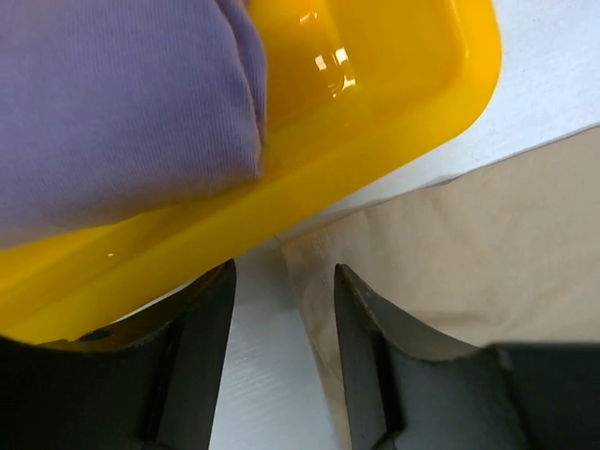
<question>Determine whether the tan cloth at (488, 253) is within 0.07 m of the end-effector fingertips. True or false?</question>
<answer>false</answer>
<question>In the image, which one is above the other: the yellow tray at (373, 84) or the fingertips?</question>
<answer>the yellow tray at (373, 84)</answer>
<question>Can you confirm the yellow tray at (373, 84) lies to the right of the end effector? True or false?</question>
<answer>true</answer>
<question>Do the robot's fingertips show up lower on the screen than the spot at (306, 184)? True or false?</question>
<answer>true</answer>
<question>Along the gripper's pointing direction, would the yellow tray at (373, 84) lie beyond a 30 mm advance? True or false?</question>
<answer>true</answer>
